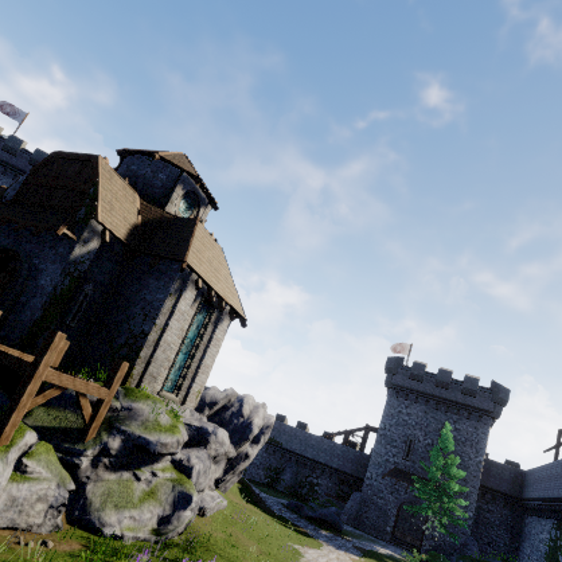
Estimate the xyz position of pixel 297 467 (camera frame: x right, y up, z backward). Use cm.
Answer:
(185, -2104, -4808)

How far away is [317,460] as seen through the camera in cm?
4725

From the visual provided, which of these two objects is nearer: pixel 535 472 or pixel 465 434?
pixel 535 472

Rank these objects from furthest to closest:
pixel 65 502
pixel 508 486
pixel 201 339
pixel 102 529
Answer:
pixel 508 486, pixel 201 339, pixel 102 529, pixel 65 502

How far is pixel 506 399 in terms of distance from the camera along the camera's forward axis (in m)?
41.4

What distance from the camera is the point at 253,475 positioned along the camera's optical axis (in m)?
49.1

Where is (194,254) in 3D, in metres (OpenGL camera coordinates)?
(-4.01, 1.18, -19.77)

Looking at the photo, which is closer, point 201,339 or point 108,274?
point 108,274

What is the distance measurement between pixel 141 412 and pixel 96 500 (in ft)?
10.6

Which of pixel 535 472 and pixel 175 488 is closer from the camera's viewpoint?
pixel 175 488

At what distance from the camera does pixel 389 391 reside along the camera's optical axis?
45453 millimetres

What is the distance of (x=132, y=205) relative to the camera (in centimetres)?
2110

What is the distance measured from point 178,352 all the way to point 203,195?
1028cm

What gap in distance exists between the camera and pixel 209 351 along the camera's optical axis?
72.5ft

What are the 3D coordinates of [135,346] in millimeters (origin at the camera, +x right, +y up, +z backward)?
(-6151, -2767, -17979)

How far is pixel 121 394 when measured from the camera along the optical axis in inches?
619

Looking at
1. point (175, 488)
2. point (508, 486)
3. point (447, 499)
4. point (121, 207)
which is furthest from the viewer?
point (508, 486)

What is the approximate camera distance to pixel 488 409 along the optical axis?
41.4 m

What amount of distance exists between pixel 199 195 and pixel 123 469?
15844 millimetres

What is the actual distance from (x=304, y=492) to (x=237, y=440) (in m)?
28.7

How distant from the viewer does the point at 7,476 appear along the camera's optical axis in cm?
1097

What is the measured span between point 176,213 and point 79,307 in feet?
26.2

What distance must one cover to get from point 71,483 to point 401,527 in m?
43.8
